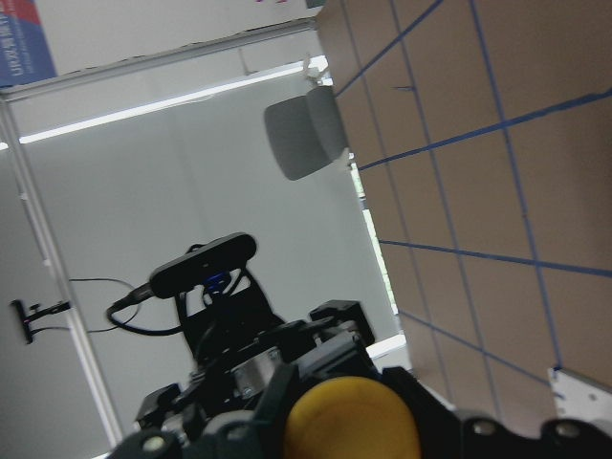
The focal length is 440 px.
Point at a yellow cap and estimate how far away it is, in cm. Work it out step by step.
Location: (350, 416)
Endpoints: (288, 417), (412, 417)
Size in pixels = 412 - 288 = 124 px
Actual size ≈ 3.5 cm
Depth = focal length · actual size / size in pixels = 440 · 3.5 / 124 = 12.4 cm
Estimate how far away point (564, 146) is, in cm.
61.4
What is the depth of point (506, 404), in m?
1.001
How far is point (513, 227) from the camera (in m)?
0.775
